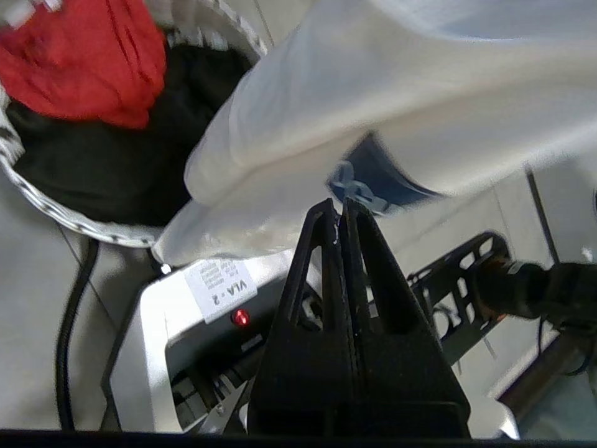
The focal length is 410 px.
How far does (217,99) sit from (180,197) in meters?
0.15

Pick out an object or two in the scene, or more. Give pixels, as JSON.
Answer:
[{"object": "laundry basket", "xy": [28, 193]}]

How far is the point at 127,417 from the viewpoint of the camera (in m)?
0.59

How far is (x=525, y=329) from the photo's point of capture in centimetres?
151.1

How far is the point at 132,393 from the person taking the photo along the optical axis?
588 mm

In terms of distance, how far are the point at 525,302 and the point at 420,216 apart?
808 millimetres

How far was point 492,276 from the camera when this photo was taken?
60.5 centimetres

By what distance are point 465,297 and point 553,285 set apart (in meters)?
0.14

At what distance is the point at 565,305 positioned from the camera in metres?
0.51

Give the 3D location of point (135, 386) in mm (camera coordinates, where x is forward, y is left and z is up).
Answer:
(589, 239, -239)

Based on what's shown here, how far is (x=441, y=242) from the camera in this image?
1.36 meters

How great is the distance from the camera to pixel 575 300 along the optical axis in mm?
506

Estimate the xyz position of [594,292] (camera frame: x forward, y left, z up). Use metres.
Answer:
(0.492, -0.369, -0.085)

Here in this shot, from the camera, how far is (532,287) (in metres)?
0.56
